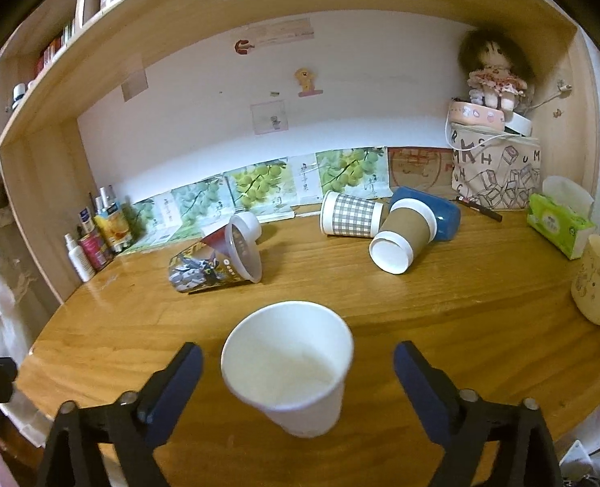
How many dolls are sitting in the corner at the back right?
One
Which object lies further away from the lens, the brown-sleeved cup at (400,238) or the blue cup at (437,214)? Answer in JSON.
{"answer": "blue cup"}
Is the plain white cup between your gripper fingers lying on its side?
No, it is standing upright with its opening facing up.
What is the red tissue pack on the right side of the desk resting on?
The pack is green, and it's on the wooden desk
